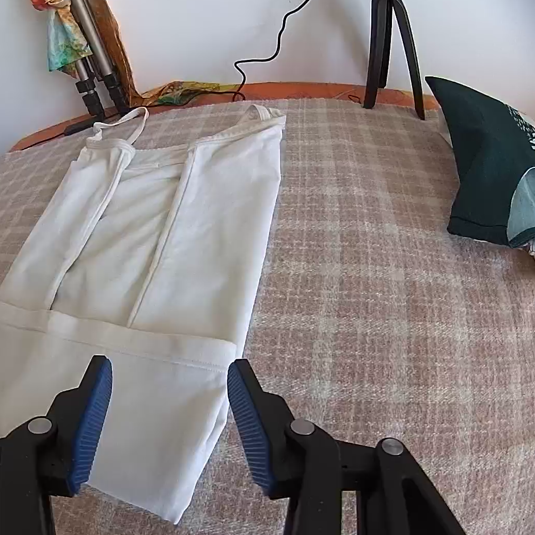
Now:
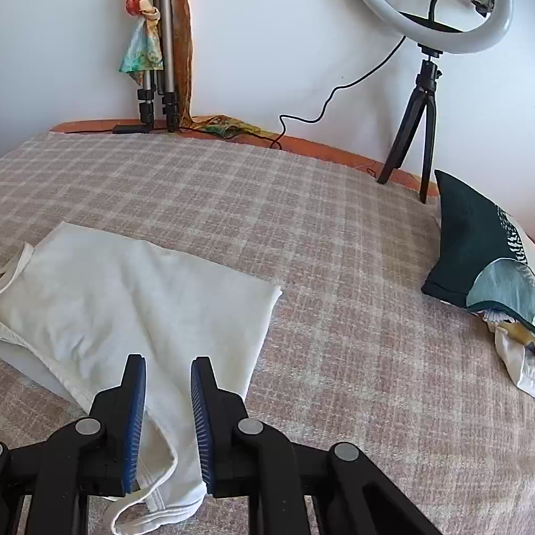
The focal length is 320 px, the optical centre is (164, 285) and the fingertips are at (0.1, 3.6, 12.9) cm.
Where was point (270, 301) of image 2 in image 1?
[254, 293]
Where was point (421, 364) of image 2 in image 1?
[464, 333]
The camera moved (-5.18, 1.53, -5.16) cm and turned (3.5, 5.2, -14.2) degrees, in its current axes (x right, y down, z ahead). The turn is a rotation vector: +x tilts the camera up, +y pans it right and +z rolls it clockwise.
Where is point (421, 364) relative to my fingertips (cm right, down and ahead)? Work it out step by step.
Same point in image 1: (464, 333)
Lens distortion: too large to triangulate
Estimated depth ≈ 19.0 cm
Right of the camera ≈ 20.8 cm
Down from the camera ≈ 6.4 cm
From the fingertips = (right, down, depth) - fingertips = (20.8, 6.4, 19.0) - (0.1, 3.6, 12.9) = (20.7, 2.8, 6.1) cm
Between the fingers? no
